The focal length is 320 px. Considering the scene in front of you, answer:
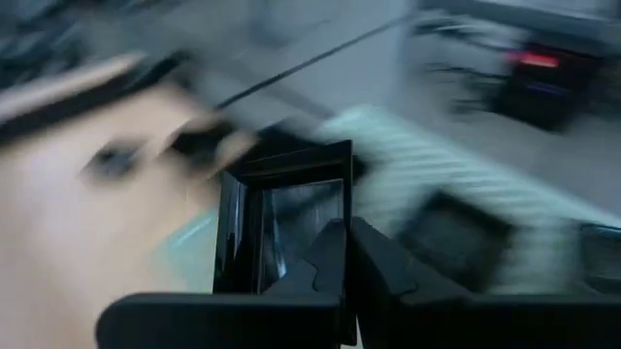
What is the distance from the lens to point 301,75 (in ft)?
8.094

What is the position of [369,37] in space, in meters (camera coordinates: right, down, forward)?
(0.550, -1.341, 3.006)

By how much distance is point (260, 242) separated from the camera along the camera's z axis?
0.130 meters

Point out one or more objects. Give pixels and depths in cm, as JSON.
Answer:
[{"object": "square plate", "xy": [286, 218], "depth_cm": 12.8}]

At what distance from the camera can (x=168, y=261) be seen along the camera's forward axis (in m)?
0.359

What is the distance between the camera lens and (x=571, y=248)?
198 millimetres

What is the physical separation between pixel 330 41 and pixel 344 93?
0.929 m

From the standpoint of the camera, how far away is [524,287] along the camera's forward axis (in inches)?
7.21

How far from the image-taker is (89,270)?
0.349m

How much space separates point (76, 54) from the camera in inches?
71.63

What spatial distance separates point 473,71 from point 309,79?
1.361 meters

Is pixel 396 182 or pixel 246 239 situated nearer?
pixel 246 239

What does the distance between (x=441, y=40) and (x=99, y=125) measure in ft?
10.225

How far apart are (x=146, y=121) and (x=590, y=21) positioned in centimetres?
240.0

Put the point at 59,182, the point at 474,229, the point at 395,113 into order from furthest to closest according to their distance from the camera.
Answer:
the point at 395,113 → the point at 59,182 → the point at 474,229

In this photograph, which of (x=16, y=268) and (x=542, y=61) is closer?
(x=16, y=268)

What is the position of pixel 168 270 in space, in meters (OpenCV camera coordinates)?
(-0.162, 0.106, 0.351)

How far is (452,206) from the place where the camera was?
0.221 meters
